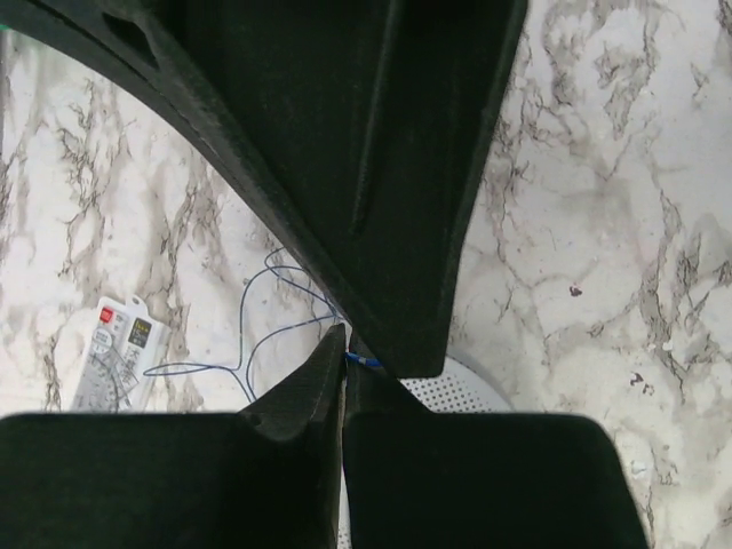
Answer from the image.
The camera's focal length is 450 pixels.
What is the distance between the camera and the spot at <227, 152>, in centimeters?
About 7.4 centimeters.

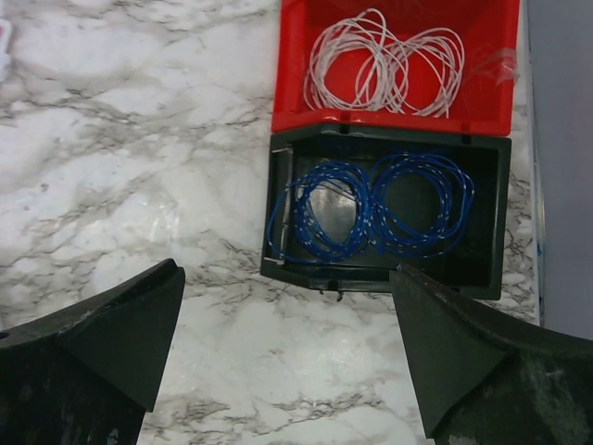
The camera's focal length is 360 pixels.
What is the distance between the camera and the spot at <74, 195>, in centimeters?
About 33.3 centimeters.

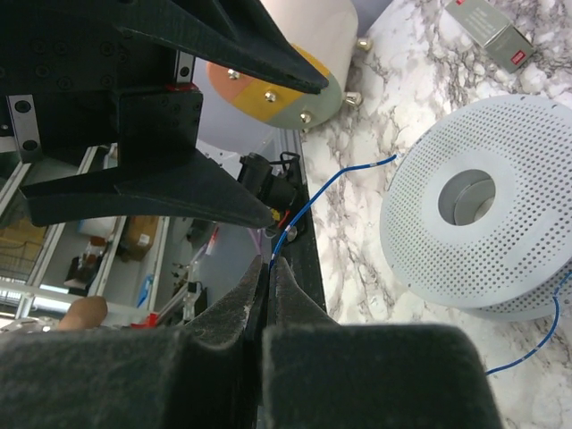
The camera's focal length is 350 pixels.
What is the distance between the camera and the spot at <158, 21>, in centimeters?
About 12.4 centimeters.

